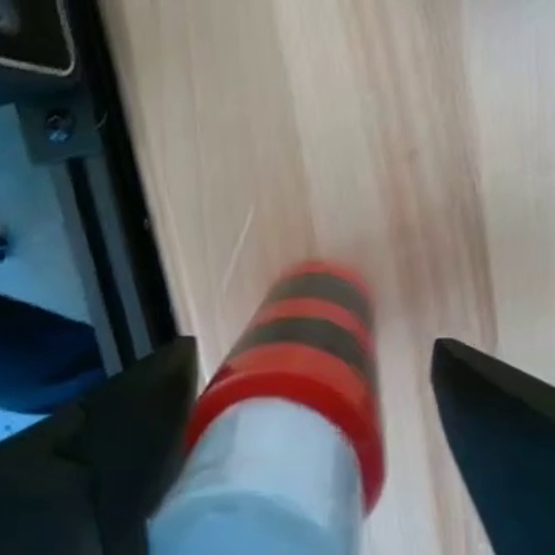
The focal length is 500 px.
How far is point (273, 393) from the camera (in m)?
0.07
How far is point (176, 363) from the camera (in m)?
0.09
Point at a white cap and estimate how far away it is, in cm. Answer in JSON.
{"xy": [264, 500], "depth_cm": 5.4}
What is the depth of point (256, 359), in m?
0.08
